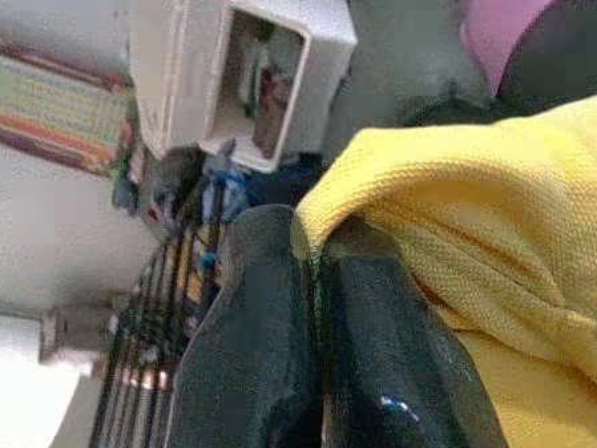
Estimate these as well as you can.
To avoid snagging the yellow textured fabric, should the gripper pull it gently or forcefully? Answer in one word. Gently
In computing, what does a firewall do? A firewall monitors network traffic and blocks or allows it according to security rules.
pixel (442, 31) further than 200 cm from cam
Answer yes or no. no
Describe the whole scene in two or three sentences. Two dark, shiny gripper fingers reach into the view beside a piece of yellow textured fabric. Behind them are a white container with an opening, a cluttered area with dark bars, and a pale wall with a colourful framed panel. The view is tilted and the background is blurry.
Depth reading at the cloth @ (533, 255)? about 9.3 cm
